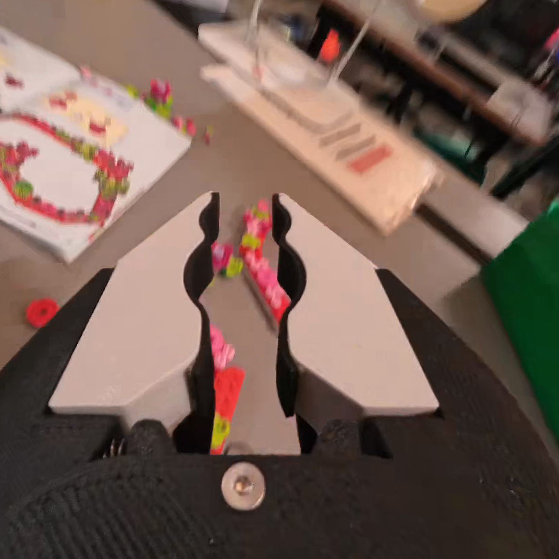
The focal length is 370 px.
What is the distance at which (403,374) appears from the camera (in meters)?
0.07

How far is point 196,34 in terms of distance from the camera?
460 millimetres

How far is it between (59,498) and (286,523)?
30 millimetres

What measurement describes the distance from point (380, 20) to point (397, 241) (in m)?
1.53

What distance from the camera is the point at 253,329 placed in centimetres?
26.0

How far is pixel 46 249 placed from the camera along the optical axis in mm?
219

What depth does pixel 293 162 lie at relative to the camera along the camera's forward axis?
39.4 cm

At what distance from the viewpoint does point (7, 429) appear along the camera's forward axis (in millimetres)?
61

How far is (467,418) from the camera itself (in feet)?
0.23

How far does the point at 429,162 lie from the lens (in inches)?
21.55

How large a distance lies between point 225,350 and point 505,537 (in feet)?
0.61

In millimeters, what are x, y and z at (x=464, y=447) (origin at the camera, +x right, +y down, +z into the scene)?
(28, 25, 65)

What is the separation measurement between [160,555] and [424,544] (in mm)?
32

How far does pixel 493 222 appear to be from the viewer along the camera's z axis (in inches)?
20.70

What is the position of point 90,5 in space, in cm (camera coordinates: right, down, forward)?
(-22.8, -33.1, 38.3)

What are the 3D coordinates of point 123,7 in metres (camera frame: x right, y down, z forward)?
(-0.201, -0.355, 0.416)
